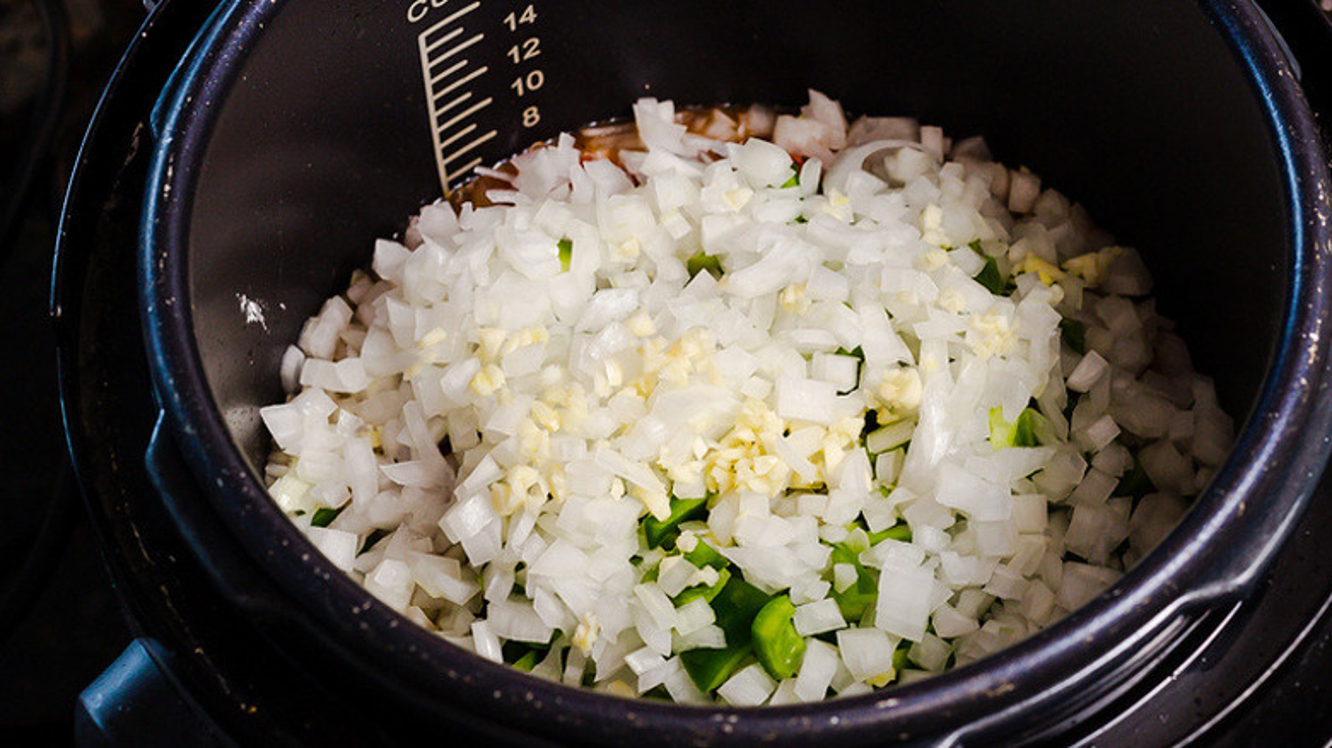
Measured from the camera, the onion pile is 38.7cm away.
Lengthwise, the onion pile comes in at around 21.0cm.
